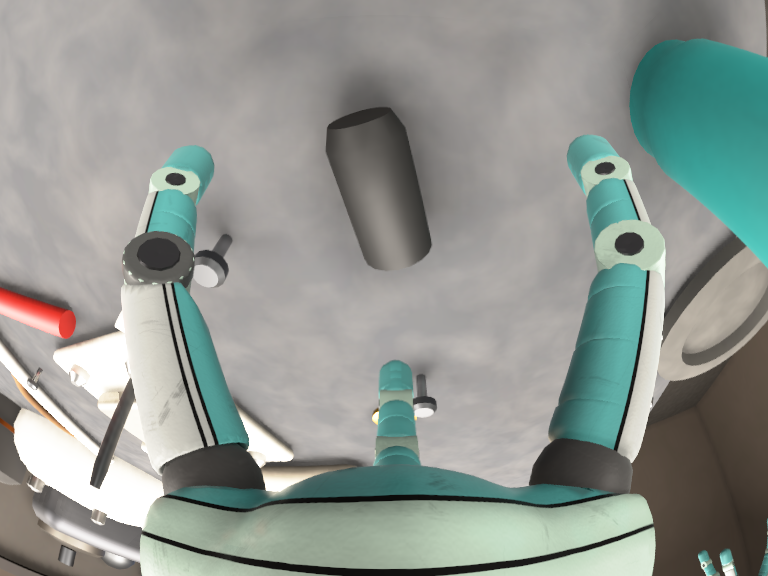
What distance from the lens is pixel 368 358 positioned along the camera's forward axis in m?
0.269

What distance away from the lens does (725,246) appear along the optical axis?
183 millimetres

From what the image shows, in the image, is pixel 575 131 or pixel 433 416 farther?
pixel 433 416

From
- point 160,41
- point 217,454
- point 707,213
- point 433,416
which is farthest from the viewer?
point 433,416

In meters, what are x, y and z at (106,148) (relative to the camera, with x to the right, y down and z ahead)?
(-0.164, -0.082, 0.148)

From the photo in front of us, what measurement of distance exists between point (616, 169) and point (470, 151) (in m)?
0.089

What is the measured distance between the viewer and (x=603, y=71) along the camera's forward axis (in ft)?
0.409

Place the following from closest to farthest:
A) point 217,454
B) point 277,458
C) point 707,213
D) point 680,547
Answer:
point 217,454
point 707,213
point 277,458
point 680,547

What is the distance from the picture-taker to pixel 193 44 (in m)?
0.118

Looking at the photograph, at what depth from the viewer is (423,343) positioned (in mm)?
257

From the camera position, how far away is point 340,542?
2.3 centimetres

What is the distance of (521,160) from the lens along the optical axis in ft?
0.530

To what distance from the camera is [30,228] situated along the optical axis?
17.7 cm

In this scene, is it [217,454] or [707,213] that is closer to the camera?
[217,454]

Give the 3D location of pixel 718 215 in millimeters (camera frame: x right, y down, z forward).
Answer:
(146, -32, 99)

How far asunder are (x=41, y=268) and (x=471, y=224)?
360 millimetres

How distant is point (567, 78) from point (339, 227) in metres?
0.145

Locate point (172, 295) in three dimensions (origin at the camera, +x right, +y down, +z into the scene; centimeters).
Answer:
(-4.3, 0.2, 6.2)

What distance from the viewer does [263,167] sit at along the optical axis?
0.165 meters

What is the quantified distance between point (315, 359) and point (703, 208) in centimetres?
32.2

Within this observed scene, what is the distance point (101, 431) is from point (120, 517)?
0.366 meters

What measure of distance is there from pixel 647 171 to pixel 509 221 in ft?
0.316

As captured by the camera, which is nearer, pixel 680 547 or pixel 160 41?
pixel 160 41
